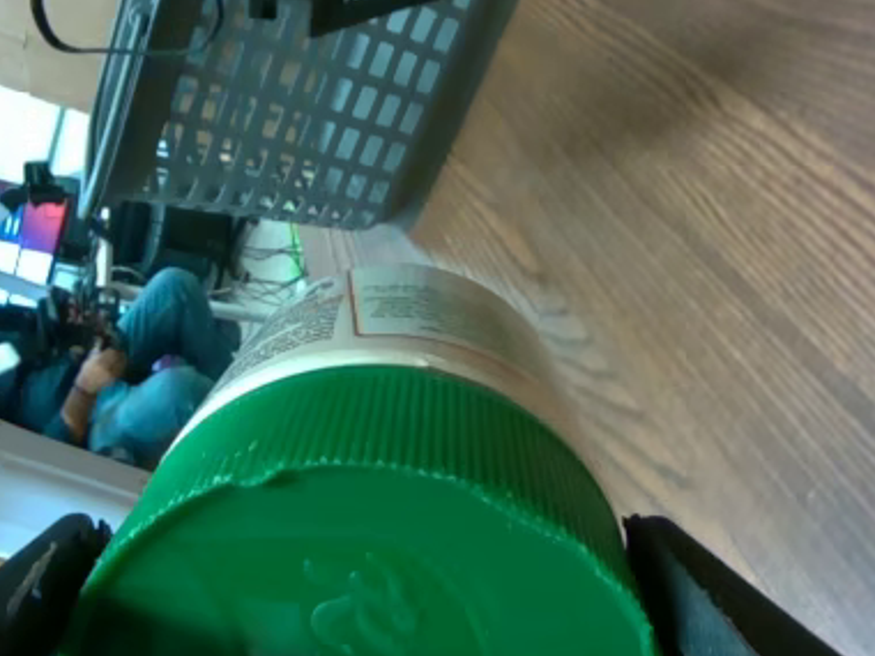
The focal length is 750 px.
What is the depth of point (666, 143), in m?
0.44
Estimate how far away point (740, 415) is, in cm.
35.5
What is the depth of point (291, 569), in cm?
7.6
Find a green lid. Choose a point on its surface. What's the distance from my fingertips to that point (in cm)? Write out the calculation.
Where the fingertips would meet: pixel (383, 555), depth ~ 9.5 cm
Green lid: pixel (362, 551), depth ~ 7.6 cm
Ahead = object depth - fingertip depth = 7.6 - 9.5 = -1.9 cm
Right of the fingertips ~ -0.2 cm
Down from the fingertips ~ -0.7 cm
Straight-line distance = sqrt(ahead**2 + right**2 + down**2) = sqrt((-1.9)**2 + (-0.2)**2 + (-0.7)**2) = 2.0 cm
